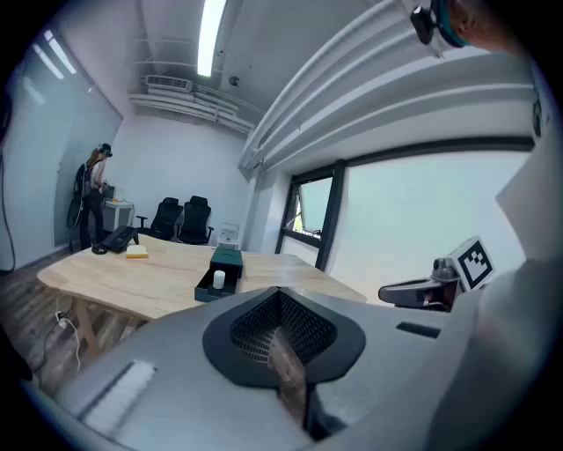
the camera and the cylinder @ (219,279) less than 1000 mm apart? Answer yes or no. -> yes
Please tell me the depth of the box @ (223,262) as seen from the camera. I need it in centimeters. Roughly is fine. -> 56 cm
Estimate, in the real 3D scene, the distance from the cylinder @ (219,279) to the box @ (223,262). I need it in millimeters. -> 121 mm
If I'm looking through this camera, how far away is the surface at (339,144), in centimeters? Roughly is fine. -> 101 cm
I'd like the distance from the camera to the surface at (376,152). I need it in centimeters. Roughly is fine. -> 94 cm
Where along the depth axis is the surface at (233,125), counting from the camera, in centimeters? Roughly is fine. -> 222 cm
